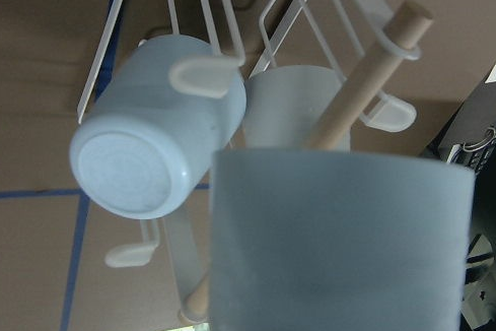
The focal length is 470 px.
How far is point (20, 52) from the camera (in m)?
0.323
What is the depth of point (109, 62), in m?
0.352
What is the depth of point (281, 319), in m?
0.106
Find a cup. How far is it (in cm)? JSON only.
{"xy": [340, 248], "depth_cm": 10.2}
